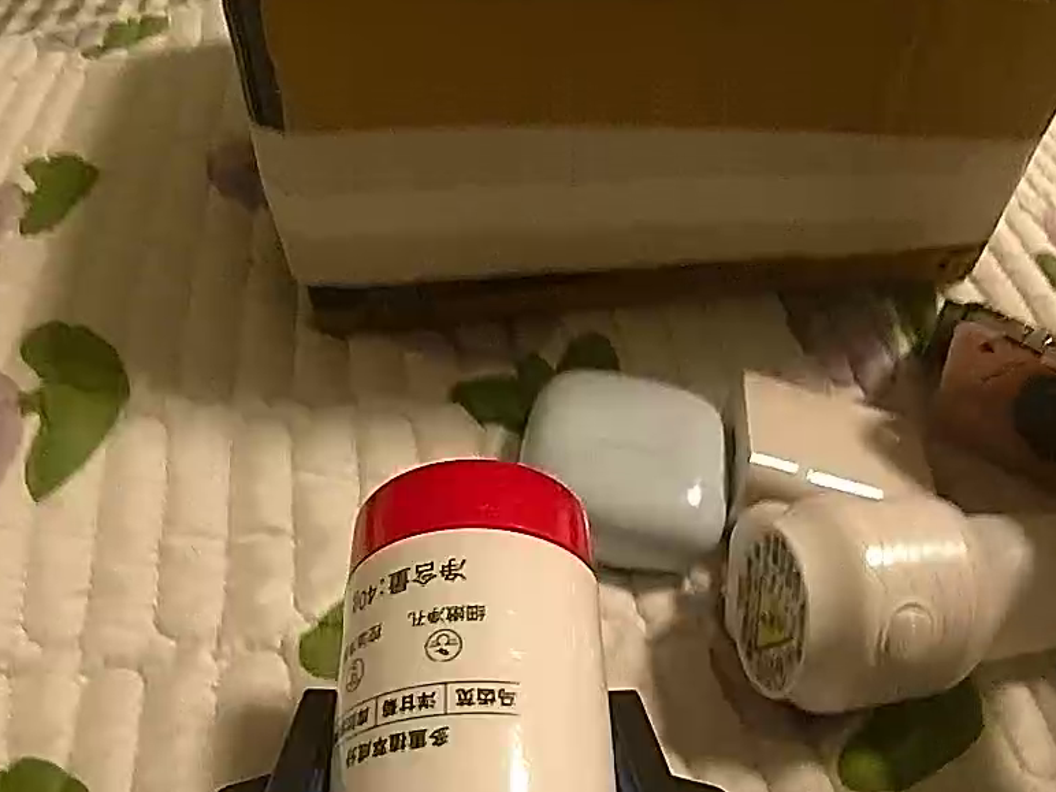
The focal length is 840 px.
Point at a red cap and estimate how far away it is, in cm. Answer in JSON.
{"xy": [472, 502], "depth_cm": 10.5}
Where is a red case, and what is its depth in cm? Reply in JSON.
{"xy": [993, 371], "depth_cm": 17.4}
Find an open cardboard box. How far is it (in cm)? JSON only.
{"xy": [638, 43], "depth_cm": 15.1}
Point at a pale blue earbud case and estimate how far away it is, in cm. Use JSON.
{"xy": [623, 453], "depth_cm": 18.5}
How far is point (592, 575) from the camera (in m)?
0.110
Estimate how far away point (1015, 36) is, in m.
0.150
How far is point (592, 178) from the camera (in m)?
0.182
